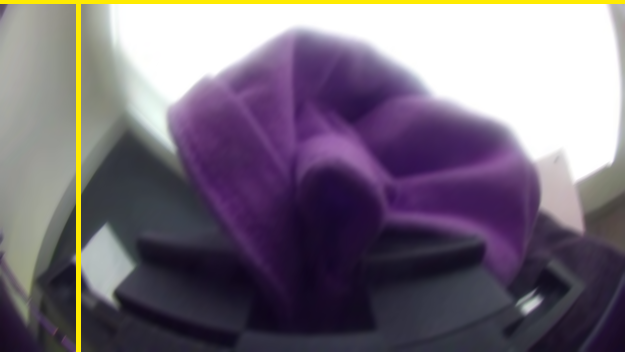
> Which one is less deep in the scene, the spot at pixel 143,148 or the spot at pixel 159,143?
the spot at pixel 159,143
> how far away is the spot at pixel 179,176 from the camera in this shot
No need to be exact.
1.7m
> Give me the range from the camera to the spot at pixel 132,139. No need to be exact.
1.5m
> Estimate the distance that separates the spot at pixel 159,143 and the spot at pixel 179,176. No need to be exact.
0.5m
